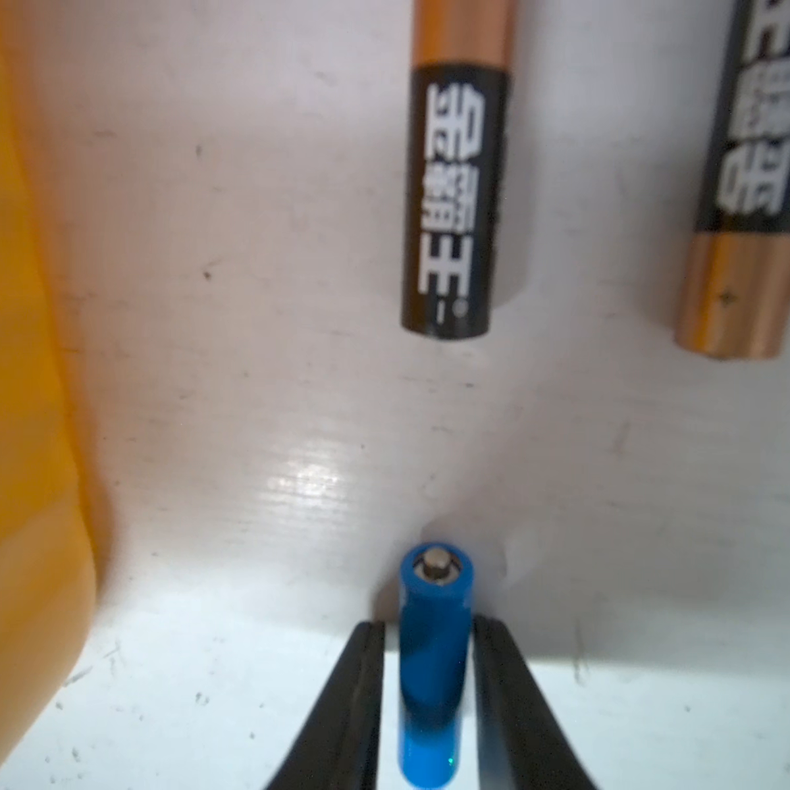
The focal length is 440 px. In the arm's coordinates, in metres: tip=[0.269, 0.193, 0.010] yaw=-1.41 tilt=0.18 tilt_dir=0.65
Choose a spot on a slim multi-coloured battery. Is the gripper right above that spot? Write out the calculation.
Slim multi-coloured battery: pixel (460, 78)
Where the gripper would land: (424, 645)
Offset right in the image ≈ 0.004 m
Offset up in the image ≈ 0.095 m
Image right, in the arm's axes = (cos(yaw), sin(yaw)) = (cos(-1.41), sin(-1.41)) = (0.160, -0.987)
Image up, in the arm's axes = (-sin(yaw), cos(yaw)) = (0.987, 0.160)
Move = offset right × image right + offset up × image up = 0.004 × (0.160, -0.987) + 0.095 × (0.987, 0.160) = (0.094, 0.011) m
New position = tip + move = (0.269, 0.193) + (0.094, 0.011) = (0.363, 0.204) m
Distance to move = √(0.094² + 0.011²) = 0.095 m
Lined up (within 0.02 m)? 0.095 ≥ 0.02, so no
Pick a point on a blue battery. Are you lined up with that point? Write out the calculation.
Blue battery: pixel (438, 571)
Where the gripper would land: (424, 645)
Offset right in the image ≈ 0.003 m
Offset up in the image ≈ 0.024 m
Image right, in the arm's axes = (cos(yaw), sin(yaw)) = (cos(-1.41), sin(-1.41)) = (0.160, -0.987)
Image up, in the arm's axes = (-sin(yaw), cos(yaw)) = (0.987, 0.160)
Move = offset right × image right + offset up × image up = 0.003 × (0.160, -0.987) + 0.024 × (0.987, 0.160) = (0.024, 0.001) m
New position = tip + move = (0.269, 0.193) + (0.024, 0.001) = (0.293, 0.194) m
Distance to move = √(0.024² + 0.001²) = 0.024 m
Lined up (within 0.02 m)? 0.024 ≥ 0.02, so no
